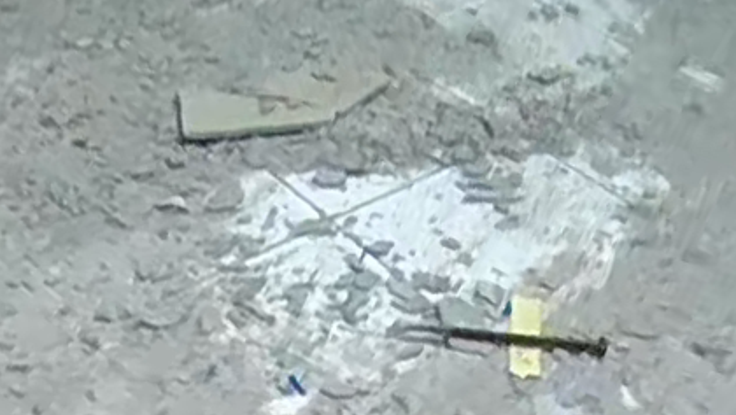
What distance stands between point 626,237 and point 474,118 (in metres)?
0.27

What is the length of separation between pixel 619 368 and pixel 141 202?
55.7 cm

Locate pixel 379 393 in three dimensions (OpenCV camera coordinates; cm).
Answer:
(1.0, 17.1, 91.6)

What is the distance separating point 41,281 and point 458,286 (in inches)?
17.11

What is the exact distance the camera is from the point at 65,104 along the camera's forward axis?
1323mm

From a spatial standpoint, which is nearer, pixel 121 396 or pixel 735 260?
pixel 121 396

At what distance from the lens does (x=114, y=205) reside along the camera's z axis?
1.14 meters

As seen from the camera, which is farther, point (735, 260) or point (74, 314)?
point (735, 260)

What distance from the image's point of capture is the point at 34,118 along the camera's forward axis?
1296 mm

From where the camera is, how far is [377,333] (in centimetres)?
98.6

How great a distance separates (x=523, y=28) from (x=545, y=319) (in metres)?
0.62

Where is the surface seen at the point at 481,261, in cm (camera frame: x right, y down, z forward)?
(11.9, 5.7, 105.6)

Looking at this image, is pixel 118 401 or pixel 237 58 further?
pixel 237 58

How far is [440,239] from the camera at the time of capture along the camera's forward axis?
1.09 meters

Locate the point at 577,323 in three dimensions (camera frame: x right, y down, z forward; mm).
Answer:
(204, 113, 978)

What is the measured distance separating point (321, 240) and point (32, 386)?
1.111 ft

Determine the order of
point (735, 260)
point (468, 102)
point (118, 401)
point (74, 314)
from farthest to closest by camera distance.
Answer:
point (468, 102), point (735, 260), point (74, 314), point (118, 401)

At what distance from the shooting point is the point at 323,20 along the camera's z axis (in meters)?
1.51

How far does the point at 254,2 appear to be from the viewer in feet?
5.22

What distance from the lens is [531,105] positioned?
132.2 centimetres

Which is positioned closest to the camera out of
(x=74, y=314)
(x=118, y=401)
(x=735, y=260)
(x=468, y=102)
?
(x=118, y=401)

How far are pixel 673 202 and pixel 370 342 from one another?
405 millimetres

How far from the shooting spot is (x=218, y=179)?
3.868 ft
